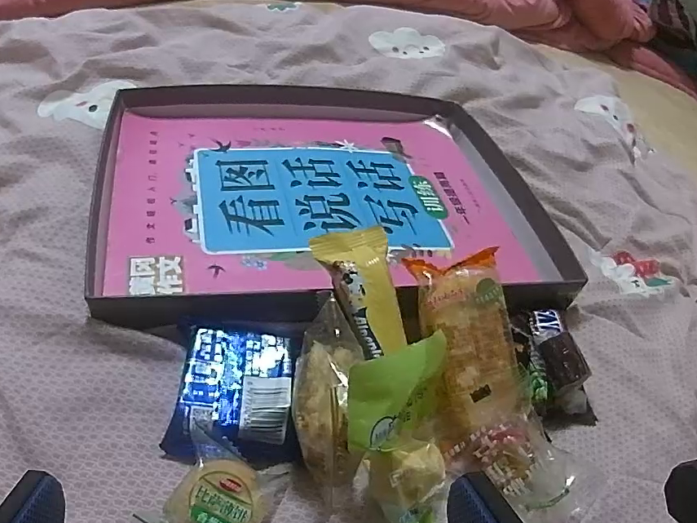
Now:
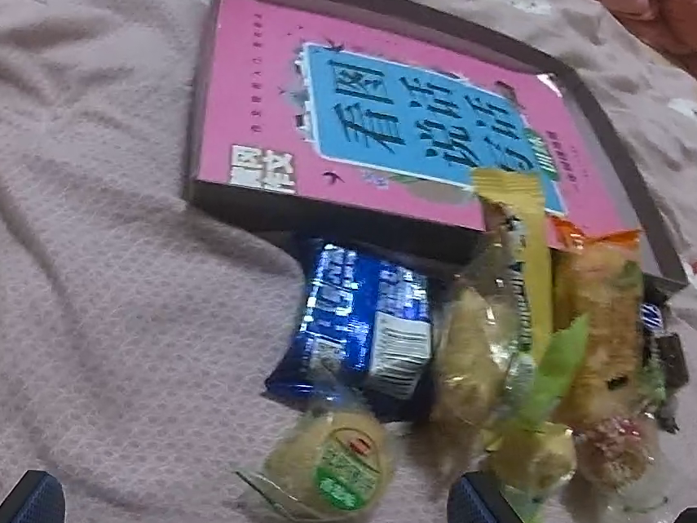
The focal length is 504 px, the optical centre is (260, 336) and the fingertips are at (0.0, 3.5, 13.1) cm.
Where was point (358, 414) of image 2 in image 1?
[228, 460]
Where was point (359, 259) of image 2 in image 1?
[227, 336]
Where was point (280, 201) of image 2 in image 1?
[162, 301]
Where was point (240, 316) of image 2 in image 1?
[138, 398]
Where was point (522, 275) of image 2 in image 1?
[367, 319]
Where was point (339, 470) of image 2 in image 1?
[213, 505]
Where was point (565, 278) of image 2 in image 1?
[424, 310]
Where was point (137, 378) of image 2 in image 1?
[62, 456]
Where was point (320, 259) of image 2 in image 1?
[195, 342]
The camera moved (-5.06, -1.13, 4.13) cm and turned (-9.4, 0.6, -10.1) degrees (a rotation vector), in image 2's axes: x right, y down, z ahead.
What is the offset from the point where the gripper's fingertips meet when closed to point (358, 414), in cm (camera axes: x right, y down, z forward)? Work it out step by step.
In image 1: (228, 460)
Lens distortion: small
Corrected for the turn = (228, 460) rotated by (9.4, -0.6, 10.1) degrees = (210, 368)
Shift in x = 210 - 358 = -148 px
Pixels from centre = 210 - 260 = -50 px
Depth = (focal length · move right - pixels from centre · move ahead) / shift = (504 · (-5.06) - (-50) · 4.13) / (-148) = (-2550.24 - (-206.5)) / (-148) = -2343.74 / (-148) = 15.8 cm
Right of the camera = (x - centre x) · depth / focal length = (358 - 260) · 15.8 / 504 = 3.1 cm
Down from the camera = (y - centre y) · depth / focal length = (414 - 336) · 15.8 / 504 = 2.4 cm
From the fingertips = (right, down, depth) - fingertips = (3.1, 2.4, 15.8) - (0.0, 3.5, 13.1) = (3.1, -1.1, 2.7) cm
If I closed now, would that point be between the fingertips? no
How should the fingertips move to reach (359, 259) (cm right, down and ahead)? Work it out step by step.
In image 1: (227, 336)
Lens distortion: small
Corrected for the turn = (227, 336) rotated by (9.4, -0.6, 10.1) degrees = (229, 247)
Shift in x = 229 - 359 = -130 px
Pixels from centre = 229 - 260 = -31 px
Depth = (focal length · move right - pixels from centre · move ahead) / shift = (504 · (-5.06) - (-31) · 4.13) / (-130) = (-2550.24 - (-128.03)) / (-130) = -2422.21 / (-130) = 18.6 cm
Right of the camera = (x - centre x) · depth / focal length = (359 - 260) · 18.6 / 504 = 3.7 cm
Down from the camera = (y - centre y) · depth / focal length = (259 - 336) · 18.6 / 504 = -2.8 cm
From the fingertips = (right, down, depth) - fingertips = (3.7, -2.8, 18.6) - (0.0, 3.5, 13.1) = (3.7, -6.3, 5.5) cm
If I closed now, would that point be between the fingertips? no
